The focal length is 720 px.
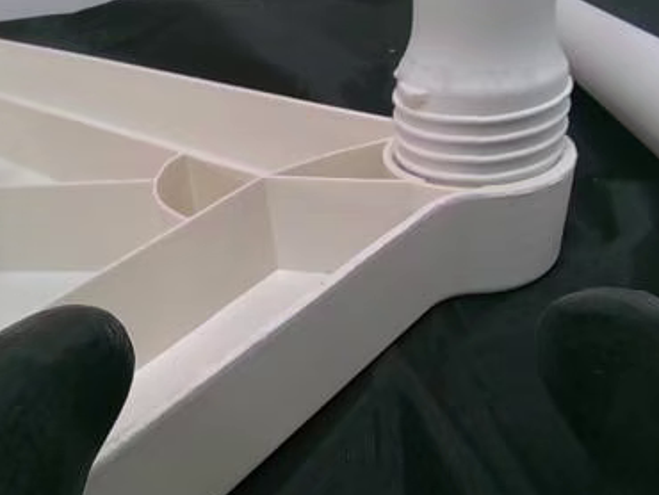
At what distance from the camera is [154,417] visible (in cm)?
11.8

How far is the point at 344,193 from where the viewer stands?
0.624 ft

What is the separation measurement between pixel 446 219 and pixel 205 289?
6.5 cm

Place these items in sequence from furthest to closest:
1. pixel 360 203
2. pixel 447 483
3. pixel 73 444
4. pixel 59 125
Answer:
1. pixel 59 125
2. pixel 360 203
3. pixel 447 483
4. pixel 73 444

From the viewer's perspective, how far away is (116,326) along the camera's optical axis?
95 mm

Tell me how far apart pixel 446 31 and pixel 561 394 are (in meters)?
0.097

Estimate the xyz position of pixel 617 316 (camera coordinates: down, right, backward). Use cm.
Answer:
(0.8, 3.4, -8.7)

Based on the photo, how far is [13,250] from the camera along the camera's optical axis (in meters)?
0.227

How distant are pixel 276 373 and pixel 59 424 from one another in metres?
0.070

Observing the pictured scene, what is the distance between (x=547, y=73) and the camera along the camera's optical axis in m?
0.167

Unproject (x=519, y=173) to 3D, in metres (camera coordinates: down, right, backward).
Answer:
(-0.017, 0.044, -0.172)

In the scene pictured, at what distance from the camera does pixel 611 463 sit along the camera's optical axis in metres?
0.089

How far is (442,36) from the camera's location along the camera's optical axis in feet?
0.545

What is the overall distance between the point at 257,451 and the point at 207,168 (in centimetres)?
10.9

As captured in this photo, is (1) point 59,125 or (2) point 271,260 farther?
(1) point 59,125

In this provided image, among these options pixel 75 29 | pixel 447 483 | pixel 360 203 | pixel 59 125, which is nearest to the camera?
pixel 447 483

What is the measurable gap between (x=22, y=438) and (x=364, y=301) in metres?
0.099

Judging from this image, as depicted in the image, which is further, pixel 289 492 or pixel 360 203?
pixel 360 203

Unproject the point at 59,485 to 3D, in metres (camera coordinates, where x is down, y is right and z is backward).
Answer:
(0.025, -0.028, -0.072)

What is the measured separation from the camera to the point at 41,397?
0.236 ft

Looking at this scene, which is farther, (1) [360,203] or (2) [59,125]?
(2) [59,125]

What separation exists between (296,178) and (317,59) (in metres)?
0.193

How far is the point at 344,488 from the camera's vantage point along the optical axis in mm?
143
